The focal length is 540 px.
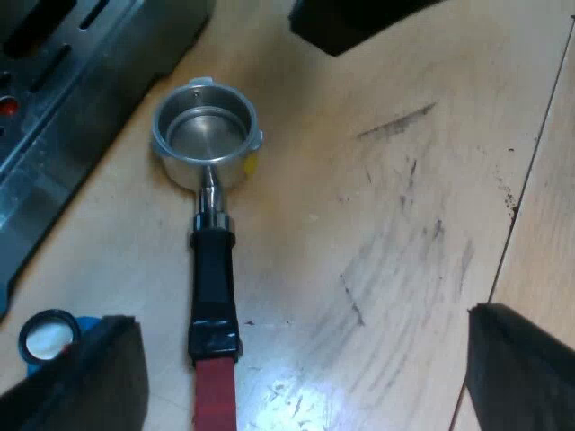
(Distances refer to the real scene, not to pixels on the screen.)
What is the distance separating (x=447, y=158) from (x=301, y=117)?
0.340 ft

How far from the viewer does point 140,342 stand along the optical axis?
11.5cm

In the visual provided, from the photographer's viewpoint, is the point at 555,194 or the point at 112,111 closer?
the point at 112,111

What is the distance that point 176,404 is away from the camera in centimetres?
28.5

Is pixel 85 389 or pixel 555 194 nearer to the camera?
pixel 85 389

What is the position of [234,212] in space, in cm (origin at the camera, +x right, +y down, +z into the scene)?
(-3.7, -1.0, 33.5)

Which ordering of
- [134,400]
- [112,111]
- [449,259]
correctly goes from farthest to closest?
1. [449,259]
2. [112,111]
3. [134,400]

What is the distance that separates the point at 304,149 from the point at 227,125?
54 millimetres

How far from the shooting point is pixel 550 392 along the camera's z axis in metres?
0.087

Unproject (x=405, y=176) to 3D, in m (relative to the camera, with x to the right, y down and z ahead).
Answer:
(0.074, -0.035, 0.362)

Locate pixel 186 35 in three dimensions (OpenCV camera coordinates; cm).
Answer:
(-7.1, -12.7, 35.9)

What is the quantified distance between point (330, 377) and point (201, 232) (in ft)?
0.352

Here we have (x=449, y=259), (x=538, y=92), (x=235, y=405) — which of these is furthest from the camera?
(x=538, y=92)

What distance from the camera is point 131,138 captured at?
1.136 feet

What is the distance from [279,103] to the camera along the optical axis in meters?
0.373

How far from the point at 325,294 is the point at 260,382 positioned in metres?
0.063

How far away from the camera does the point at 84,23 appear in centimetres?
30.8

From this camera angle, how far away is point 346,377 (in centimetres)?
30.2

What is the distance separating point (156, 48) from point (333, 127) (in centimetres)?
12.3

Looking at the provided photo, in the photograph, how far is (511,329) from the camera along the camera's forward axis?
4.00 inches

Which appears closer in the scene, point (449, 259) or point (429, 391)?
point (429, 391)

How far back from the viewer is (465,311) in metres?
0.328

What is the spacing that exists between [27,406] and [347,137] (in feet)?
1.017
